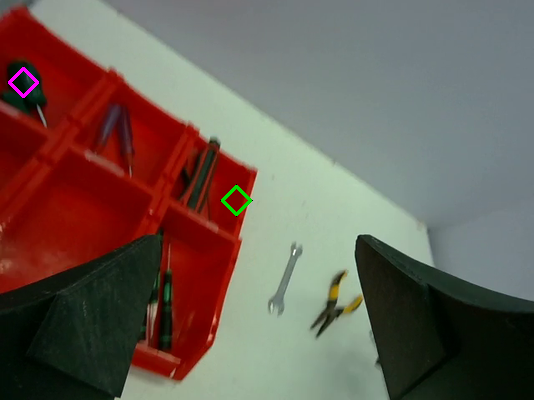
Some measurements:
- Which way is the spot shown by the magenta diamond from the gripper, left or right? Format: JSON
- {"answer": "left"}
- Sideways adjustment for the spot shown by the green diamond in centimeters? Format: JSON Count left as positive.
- {"left_cm": 4}
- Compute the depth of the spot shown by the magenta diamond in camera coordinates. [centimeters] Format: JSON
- {"answer_cm": 39}
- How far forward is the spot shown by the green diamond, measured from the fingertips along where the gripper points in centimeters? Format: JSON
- {"answer_cm": 24}
